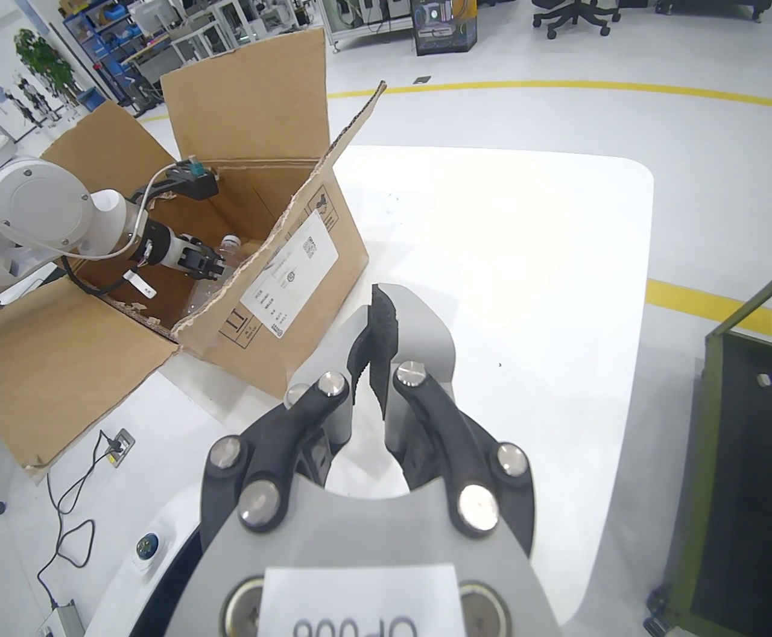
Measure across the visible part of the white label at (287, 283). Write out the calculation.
Physical span ≈ 12.1 cm
Edge pixels: (259, 319), (328, 232)
Span in the image = sqrt((328 - 259)^2 + (319 - 232)^2) = 111 px
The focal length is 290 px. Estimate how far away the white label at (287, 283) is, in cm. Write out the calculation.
Depth = focal length * physical span / span in the image = 290 * 12.1 / 111 = 31.6 cm
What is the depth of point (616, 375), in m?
0.27
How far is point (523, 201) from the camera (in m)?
0.42
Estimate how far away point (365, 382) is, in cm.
34.1
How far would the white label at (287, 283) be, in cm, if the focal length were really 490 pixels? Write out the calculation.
Depth = focal length * physical span / span in the image = 490 * 12.1 / 111 = 53.4 cm
